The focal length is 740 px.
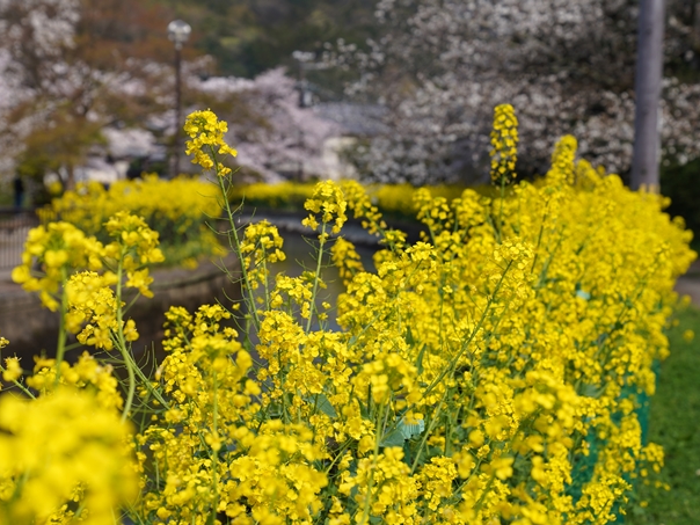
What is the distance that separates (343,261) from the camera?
3.69m

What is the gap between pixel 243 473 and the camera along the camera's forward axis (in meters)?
1.72

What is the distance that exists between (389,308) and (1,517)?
1647 millimetres

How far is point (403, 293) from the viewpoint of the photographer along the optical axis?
9.55 feet

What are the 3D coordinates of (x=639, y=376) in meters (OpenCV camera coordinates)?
(1.56, 0.61, 4.04)

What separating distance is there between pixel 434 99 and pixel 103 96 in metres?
12.2

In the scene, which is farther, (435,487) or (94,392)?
(435,487)

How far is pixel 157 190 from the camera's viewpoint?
11.9 metres

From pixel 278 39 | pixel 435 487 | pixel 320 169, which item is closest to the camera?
pixel 435 487

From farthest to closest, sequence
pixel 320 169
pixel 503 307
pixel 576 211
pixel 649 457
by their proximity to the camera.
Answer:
pixel 320 169, pixel 576 211, pixel 649 457, pixel 503 307

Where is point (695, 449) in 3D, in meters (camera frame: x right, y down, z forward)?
(2.74, 1.48, 5.92)

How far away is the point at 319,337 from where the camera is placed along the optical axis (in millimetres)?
2112

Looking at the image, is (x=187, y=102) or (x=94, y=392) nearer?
(x=94, y=392)

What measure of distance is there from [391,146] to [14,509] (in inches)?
681

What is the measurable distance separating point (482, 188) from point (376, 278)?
13034 millimetres

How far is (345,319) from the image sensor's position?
264cm

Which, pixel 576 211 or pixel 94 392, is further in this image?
pixel 576 211

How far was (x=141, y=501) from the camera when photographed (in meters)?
2.17

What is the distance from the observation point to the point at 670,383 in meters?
7.72

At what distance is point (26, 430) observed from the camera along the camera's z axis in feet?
2.81

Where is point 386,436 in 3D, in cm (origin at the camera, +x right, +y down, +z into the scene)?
(10, 49, 209)

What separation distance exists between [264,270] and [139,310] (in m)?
7.10

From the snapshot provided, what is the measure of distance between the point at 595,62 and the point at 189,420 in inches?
477
